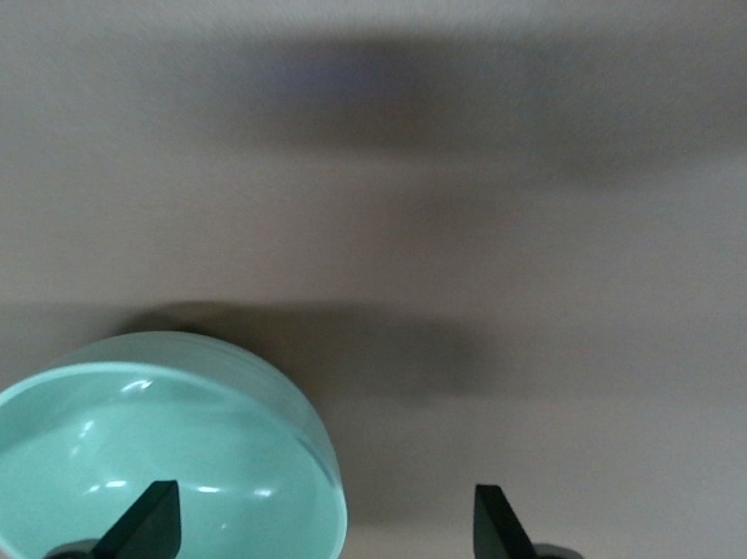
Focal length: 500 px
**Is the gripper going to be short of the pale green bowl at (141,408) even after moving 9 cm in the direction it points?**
No

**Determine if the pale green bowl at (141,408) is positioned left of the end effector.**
Yes

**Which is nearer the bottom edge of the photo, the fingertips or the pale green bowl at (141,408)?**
The fingertips

